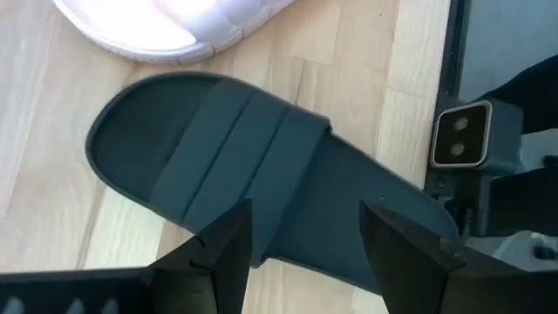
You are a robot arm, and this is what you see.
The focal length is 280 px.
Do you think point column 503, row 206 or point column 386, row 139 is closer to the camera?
Point column 503, row 206
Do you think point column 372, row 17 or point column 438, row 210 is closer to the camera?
Point column 438, row 210
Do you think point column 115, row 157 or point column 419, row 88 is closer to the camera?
Point column 115, row 157
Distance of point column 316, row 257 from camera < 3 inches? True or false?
False
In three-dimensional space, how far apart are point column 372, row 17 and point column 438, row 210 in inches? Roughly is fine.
About 6 inches
